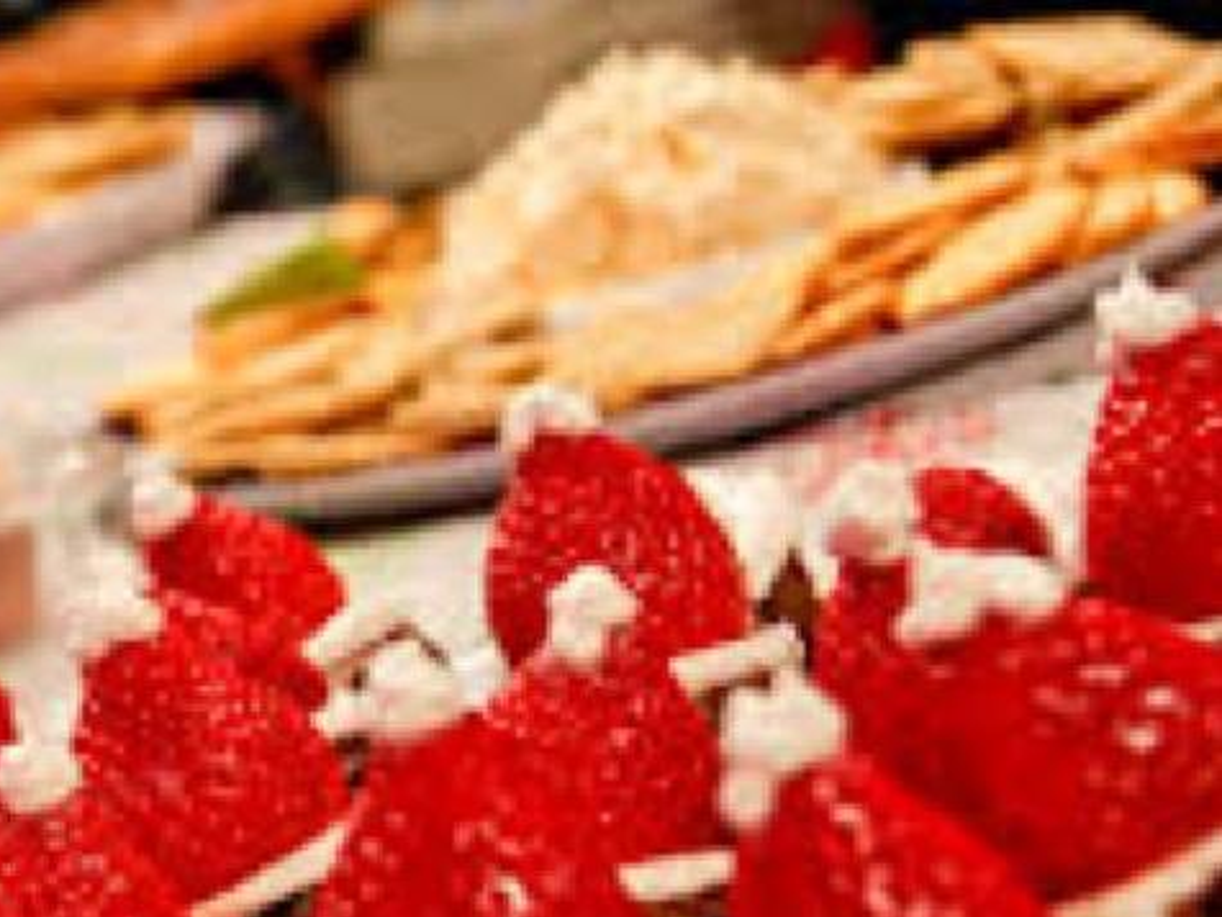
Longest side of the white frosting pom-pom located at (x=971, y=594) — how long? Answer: 0.6 in.
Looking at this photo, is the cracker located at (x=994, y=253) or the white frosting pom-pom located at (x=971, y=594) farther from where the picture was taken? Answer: The cracker.
